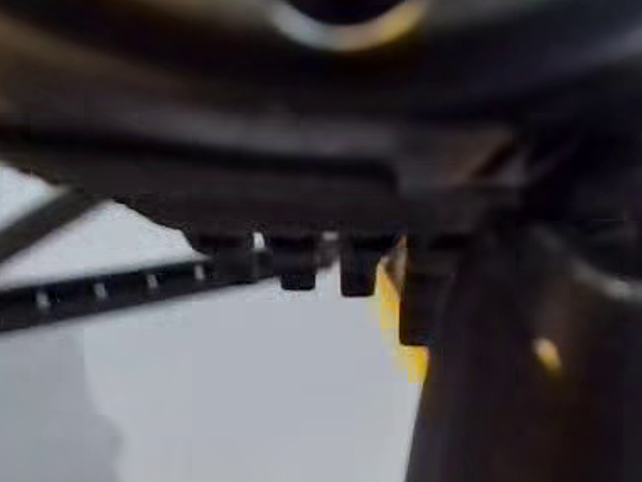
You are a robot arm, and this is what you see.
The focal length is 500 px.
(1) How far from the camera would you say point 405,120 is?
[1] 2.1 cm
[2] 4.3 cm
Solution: 2
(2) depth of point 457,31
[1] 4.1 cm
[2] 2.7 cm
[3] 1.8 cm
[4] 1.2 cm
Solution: 1
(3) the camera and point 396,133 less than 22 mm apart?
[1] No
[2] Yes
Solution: 1
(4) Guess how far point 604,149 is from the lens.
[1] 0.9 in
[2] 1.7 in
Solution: 2
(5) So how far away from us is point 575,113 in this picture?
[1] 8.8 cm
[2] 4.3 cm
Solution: 2
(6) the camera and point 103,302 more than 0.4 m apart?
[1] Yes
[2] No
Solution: 1
